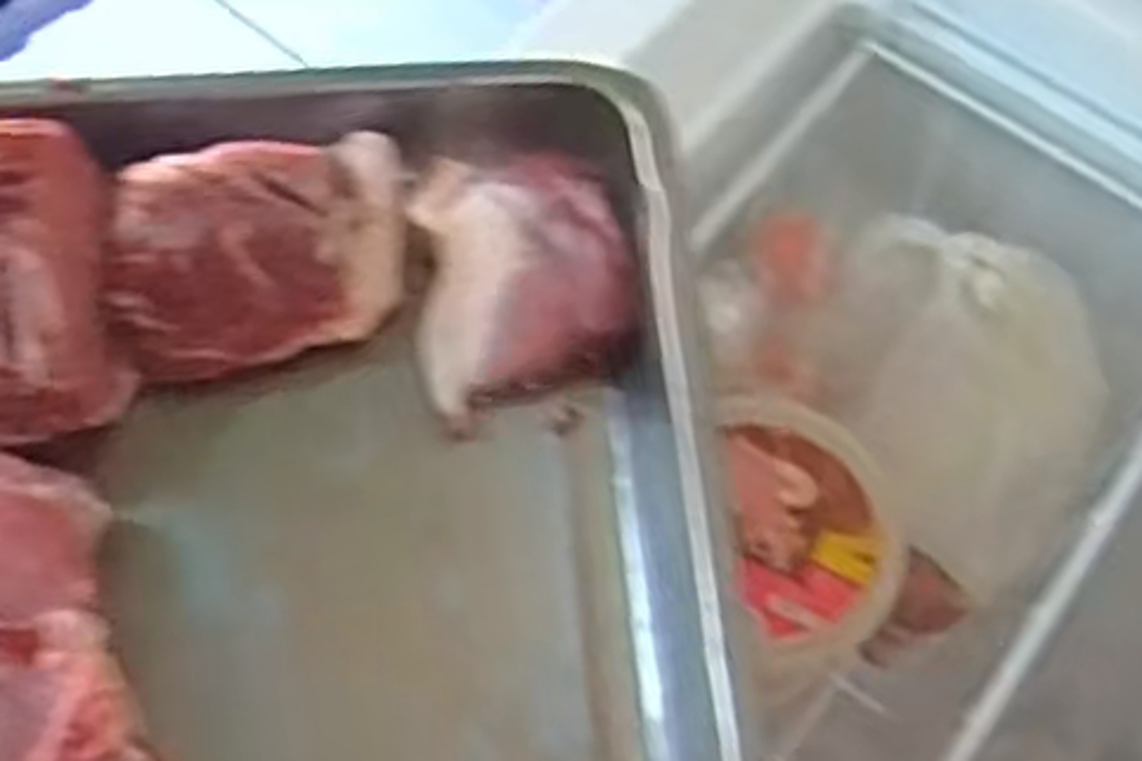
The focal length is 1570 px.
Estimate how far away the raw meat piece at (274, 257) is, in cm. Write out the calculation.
Edges: (107, 257), (405, 257)
Actual size ≈ 10.7 cm
Size in pixels = 405 − 107 = 298 px
Depth = focal length × actual size / size in pixels = 1570 × 10.7 / 298 = 56.4 cm
